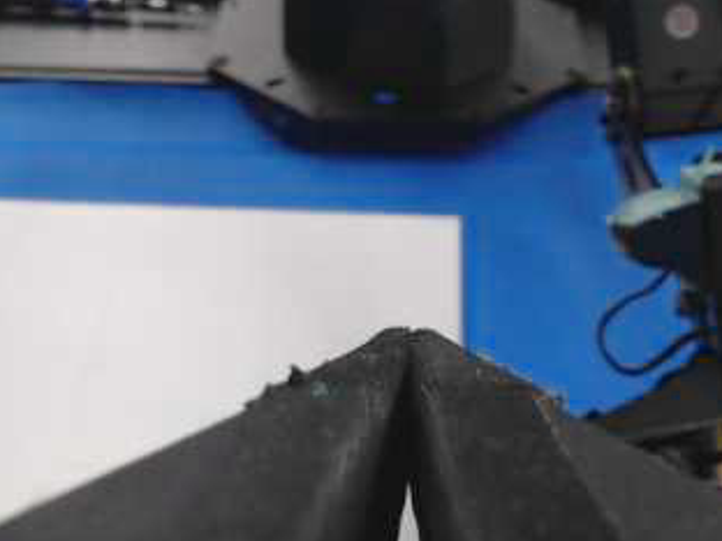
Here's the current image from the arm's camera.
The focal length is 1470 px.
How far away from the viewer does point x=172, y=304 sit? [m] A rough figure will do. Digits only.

0.63

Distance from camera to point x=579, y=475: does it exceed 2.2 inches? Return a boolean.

true

